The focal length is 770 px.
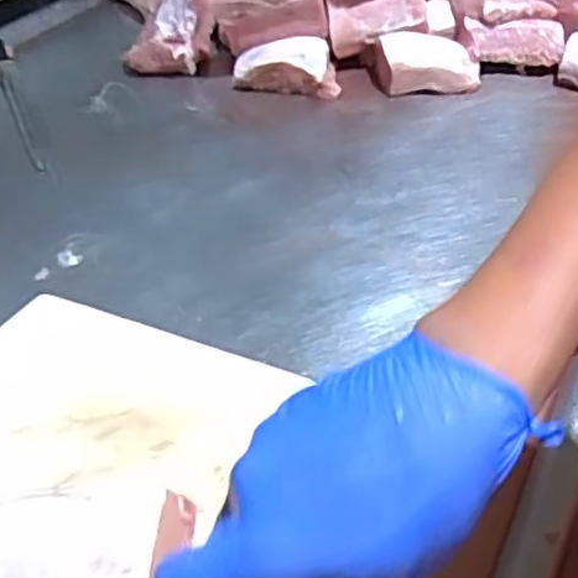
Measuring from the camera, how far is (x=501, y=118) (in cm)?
100.9

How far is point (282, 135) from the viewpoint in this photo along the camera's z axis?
3.514ft

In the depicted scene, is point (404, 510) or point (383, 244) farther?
point (383, 244)

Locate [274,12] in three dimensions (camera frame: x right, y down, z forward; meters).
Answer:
(-0.025, -0.414, 1.134)

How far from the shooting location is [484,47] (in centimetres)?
110.1

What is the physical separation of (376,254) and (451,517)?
1.884ft

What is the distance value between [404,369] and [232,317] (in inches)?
20.46

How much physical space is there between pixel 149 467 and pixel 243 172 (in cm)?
58.9

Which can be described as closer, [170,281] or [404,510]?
[404,510]

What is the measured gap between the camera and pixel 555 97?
3.472ft

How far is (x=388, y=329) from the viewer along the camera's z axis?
2.453 feet

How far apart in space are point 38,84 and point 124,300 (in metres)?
0.56

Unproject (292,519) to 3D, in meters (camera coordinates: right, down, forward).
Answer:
(0.003, 0.074, 0.277)

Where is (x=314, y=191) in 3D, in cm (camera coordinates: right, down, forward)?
(3.2, -11.9, 94.2)

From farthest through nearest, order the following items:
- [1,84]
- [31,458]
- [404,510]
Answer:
1. [1,84]
2. [31,458]
3. [404,510]

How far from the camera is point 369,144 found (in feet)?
3.35

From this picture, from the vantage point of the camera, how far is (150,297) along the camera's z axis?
0.84 m

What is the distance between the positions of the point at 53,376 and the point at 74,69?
35.22 inches

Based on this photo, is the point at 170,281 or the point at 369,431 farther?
the point at 170,281

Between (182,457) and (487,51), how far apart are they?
0.85m

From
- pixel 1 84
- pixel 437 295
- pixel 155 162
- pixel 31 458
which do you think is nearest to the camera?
pixel 31 458

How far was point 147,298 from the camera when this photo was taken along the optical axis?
2.777 feet

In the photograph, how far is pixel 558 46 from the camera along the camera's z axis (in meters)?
1.07
